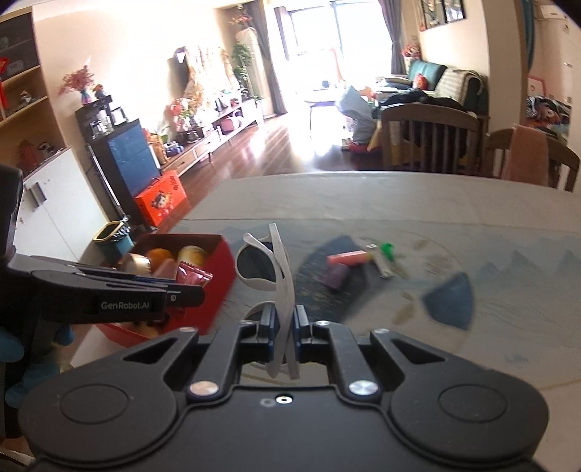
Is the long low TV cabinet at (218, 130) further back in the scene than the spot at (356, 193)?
yes
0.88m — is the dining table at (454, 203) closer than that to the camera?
yes
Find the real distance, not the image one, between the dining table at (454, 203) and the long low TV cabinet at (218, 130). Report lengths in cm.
around 338.9cm
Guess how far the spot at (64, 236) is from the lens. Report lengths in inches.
around 55.3in
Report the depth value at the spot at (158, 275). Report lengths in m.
around 0.352m
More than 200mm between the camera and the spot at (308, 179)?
yes
